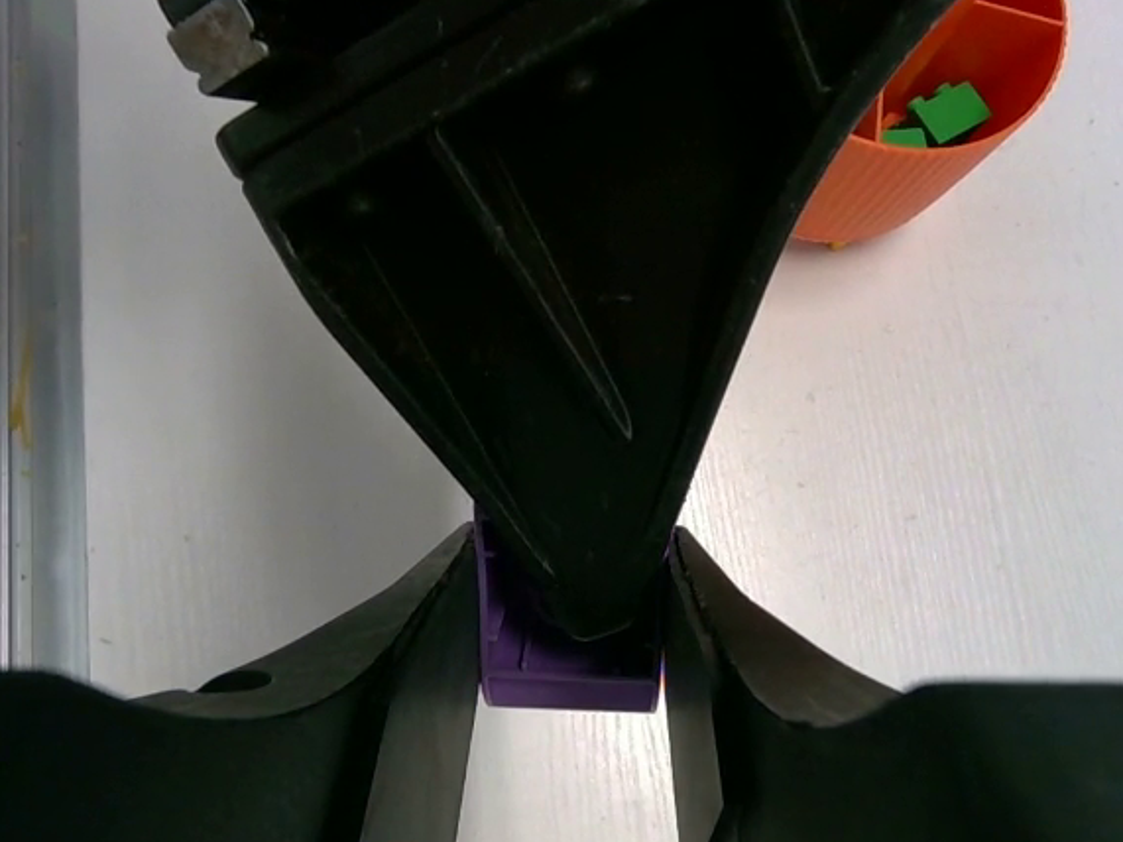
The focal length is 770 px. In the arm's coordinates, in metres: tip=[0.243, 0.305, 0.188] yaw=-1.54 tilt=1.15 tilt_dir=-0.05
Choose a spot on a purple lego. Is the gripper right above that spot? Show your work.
Purple lego: pixel (535, 667)
Spot straight below the gripper: (519, 603)
Gap right in the image: about -0.008 m, after correcting for the viewing angle (in raw pixels, the point is right of the landing spot)
Gap up in the image: about -0.023 m
Image right, in the arm's axes = (cos(yaw), sin(yaw)) = (cos(-1.54), sin(-1.54)) = (0.031, -1.000)
Image up, in the arm's axes = (-sin(yaw), cos(yaw)) = (1.000, 0.031)
Move = gap right * image right + gap up * image up = -0.008 * (0.031, -1.000) + (-0.023) * (1.000, 0.031) = (-0.023, 0.007) m
Target = tip + move = (0.243, 0.305) + (-0.023, 0.007) = (0.220, 0.312) m
Distance to move = sqrt((-0.023)^2 + 0.007^2) = 0.024 m
Lined up (within 0.02 m)? 0.024 >= 0.02, so no
